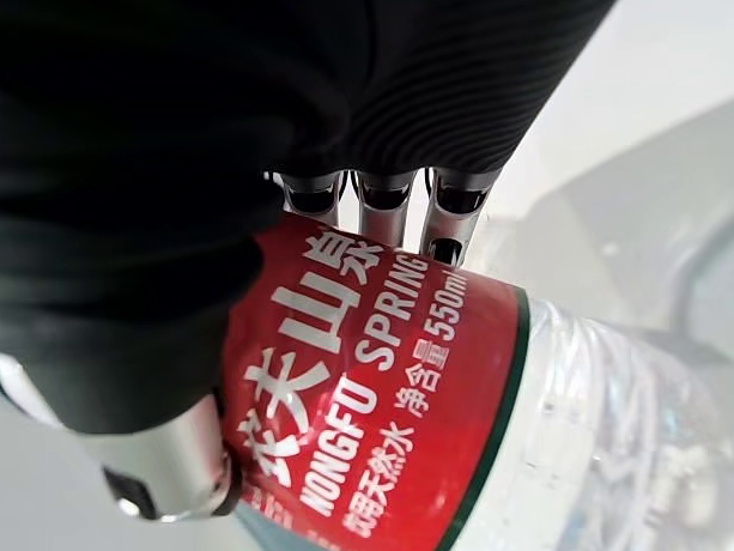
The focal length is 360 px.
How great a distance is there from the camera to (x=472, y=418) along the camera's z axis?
0.074 metres

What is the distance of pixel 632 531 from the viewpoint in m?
0.074

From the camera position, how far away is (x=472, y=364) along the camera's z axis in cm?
7.8

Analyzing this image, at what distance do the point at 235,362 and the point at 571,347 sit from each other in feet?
0.242

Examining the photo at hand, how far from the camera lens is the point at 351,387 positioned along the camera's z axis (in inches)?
2.89

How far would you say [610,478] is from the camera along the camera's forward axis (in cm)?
7.5

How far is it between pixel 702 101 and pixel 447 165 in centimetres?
11.4

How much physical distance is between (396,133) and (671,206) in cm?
12.6

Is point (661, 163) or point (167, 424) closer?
point (167, 424)

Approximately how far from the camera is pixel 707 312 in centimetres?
13.1

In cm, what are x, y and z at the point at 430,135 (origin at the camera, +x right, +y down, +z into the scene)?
(1.3, -2.8, 7.5)

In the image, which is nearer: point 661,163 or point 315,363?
point 315,363

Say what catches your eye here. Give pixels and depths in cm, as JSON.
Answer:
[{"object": "red label", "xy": [363, 387], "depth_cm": 7.4}]

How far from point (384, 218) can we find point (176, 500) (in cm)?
10.8

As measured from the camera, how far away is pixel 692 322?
0.439 ft

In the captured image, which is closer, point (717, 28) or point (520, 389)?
point (520, 389)

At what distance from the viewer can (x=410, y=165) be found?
3.40 inches

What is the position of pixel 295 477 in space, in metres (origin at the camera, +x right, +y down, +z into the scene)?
(-0.015, 0.042, 0.072)
